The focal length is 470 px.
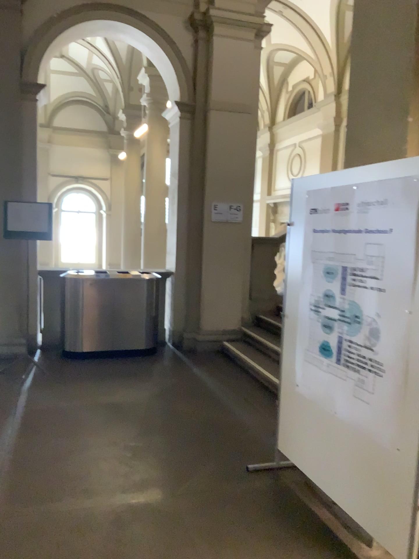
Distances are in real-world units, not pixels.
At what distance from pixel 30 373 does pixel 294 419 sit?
298 centimetres

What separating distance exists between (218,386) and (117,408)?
3.61 feet

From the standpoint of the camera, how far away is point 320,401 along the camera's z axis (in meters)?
2.69

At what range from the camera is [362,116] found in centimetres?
263

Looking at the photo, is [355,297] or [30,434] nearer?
[355,297]

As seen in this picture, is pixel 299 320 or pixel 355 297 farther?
pixel 299 320

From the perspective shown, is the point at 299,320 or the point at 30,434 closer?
the point at 299,320

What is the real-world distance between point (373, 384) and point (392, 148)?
3.87ft

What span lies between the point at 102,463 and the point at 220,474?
79 centimetres

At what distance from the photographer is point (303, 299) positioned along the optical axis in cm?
290

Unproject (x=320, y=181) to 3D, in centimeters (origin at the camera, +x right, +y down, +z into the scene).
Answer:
(63, -55, 268)

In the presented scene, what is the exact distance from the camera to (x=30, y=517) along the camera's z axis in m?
2.53

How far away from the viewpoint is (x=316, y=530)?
251cm

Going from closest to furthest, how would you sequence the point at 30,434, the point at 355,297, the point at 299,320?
1. the point at 355,297
2. the point at 299,320
3. the point at 30,434

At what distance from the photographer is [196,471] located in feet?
10.0

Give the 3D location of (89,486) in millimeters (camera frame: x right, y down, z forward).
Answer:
(-735, 1270, 2844)

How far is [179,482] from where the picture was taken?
115 inches

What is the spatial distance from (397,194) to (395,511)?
1423 mm

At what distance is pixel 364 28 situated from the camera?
2.62 metres

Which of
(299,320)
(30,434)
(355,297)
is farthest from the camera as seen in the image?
(30,434)

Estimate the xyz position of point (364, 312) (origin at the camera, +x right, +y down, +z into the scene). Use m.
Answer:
(0.76, 0.17, 2.31)

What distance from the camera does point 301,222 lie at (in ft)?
9.36

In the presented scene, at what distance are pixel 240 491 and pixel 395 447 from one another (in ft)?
3.70
